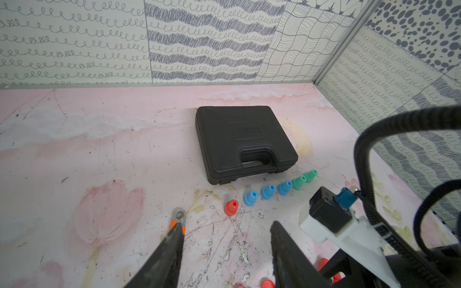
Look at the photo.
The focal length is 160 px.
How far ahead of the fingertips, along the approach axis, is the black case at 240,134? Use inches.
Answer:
~11.8in
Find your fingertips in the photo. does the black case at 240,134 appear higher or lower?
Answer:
higher
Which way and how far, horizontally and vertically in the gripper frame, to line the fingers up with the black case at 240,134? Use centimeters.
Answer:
3.3cm right, 8.0cm down
